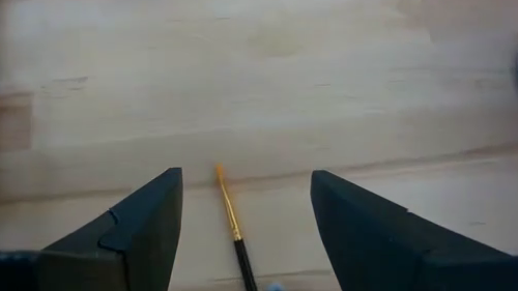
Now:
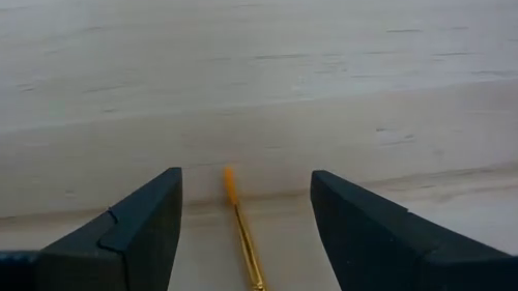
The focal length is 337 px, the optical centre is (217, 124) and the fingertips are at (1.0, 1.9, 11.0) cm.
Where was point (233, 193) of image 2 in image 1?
[221, 178]
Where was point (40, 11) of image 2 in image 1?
[115, 76]
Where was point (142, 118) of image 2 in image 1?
[168, 135]
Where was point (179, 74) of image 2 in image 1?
[191, 110]
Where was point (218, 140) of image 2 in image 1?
[211, 147]
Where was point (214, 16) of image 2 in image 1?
[213, 78]
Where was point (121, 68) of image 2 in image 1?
[158, 107]
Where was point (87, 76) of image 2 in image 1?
[139, 111]
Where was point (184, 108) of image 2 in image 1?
[193, 129]
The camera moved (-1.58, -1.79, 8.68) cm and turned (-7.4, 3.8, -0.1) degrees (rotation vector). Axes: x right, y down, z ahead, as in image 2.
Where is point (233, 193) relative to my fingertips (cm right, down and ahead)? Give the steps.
In image 1: (221, 178)
Lens distortion: small
With the camera's turn undone = (221, 178) rotated by (7.4, -3.8, 0.1) degrees = (199, 134)
Parallax in y = 134 - 193 = -59 px
Pixels from centre = 134 - 124 = 10 px
Depth = (focal length * move down - pixels from centre * move ahead) / parallax = (337 * (-1.79) - 10 * 8.68) / (-59) = (-603.23 - 86.8) / (-59) = -690.03 / (-59) = 11.7 cm
Right of the camera = (x - centre x) * depth / focal length = (233 - 217) * 11.7 / 337 = 0.6 cm
Down from the camera = (y - centre y) * depth / focal length = (193 - 124) * 11.7 / 337 = 2.4 cm
From the fingertips = (right, down, depth) - fingertips = (0.6, 2.4, 11.7) - (1.0, 1.9, 11.0) = (-0.4, 0.5, 0.7) cm
Would the fingertips close on that exact spot? maybe
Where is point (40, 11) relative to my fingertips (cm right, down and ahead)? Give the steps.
In image 1: (115, 76)
Lens distortion: small
With the camera's turn undone = (115, 76) rotated by (7.4, -3.8, 0.1) degrees = (87, 29)
Parallax in x = 87 - 40 = 47 px
Pixels from centre = 87 - 217 = -130 px
Depth = (focal length * move right - pixels from centre * move ahead) / parallax = (337 * (-1.58) - (-130) * 8.68) / 47 = (-532.46 - (-1128.4)) / 47 = 595.94 / 47 = 12.7 cm
Right of the camera = (x - centre x) * depth / focal length = (40 - 217) * 12.7 / 337 = -6.7 cm
Down from the camera = (y - centre y) * depth / focal length = (11 - 124) * 12.7 / 337 = -4.3 cm
From the fingertips = (right, down, depth) - fingertips = (-6.7, -4.3, 12.7) - (1.0, 1.9, 11.0) = (-7.7, -6.2, 1.7) cm
Would the fingertips close on that exact spot? no
